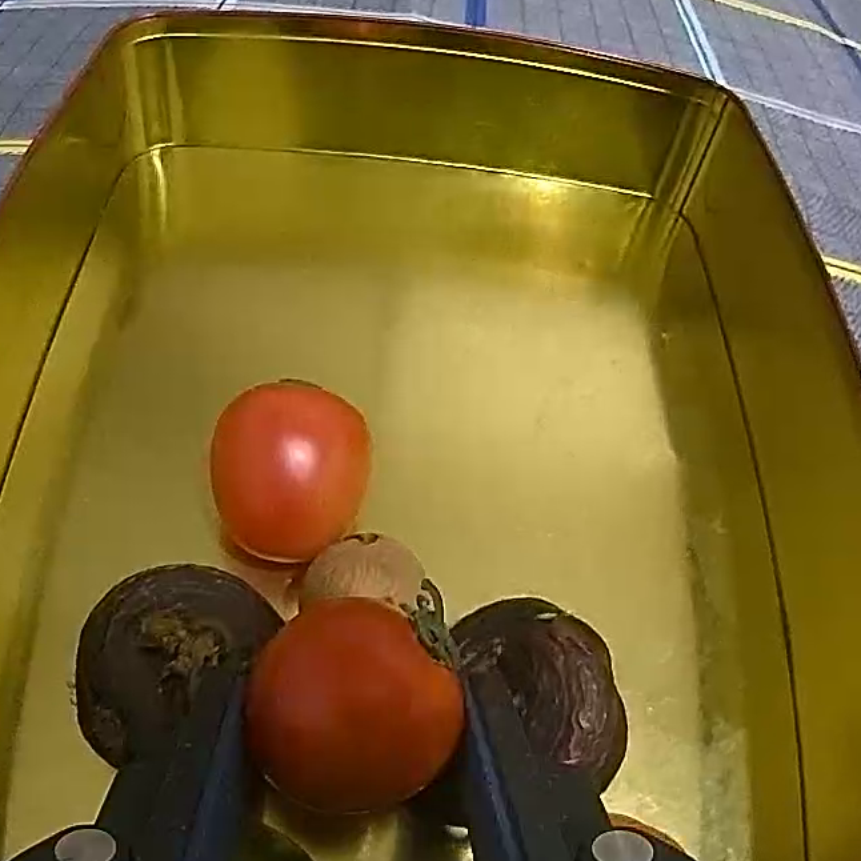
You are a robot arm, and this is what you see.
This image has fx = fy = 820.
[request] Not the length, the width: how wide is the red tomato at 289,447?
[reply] 2.9 cm
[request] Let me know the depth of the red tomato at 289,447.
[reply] 14.7 cm
